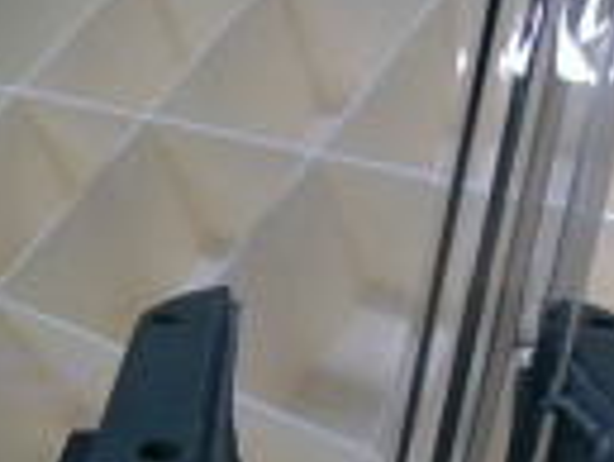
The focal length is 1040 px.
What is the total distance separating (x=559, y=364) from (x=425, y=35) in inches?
7.21

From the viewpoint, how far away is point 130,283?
0.894 feet

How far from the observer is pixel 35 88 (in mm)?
311

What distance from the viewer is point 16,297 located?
24.6 cm

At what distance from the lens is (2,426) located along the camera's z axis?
247 millimetres

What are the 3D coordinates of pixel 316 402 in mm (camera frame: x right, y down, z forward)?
(2, 42, 249)

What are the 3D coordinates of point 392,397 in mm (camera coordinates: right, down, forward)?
(20, 39, 241)

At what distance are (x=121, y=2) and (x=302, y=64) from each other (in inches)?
2.57

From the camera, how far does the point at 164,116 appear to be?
275 mm

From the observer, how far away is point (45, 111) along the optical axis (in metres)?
0.30

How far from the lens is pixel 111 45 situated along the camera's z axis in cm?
32.9

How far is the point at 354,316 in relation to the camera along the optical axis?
0.859 feet

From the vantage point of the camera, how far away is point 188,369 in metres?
0.09

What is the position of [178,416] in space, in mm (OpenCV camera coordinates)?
(-10, 15, 81)
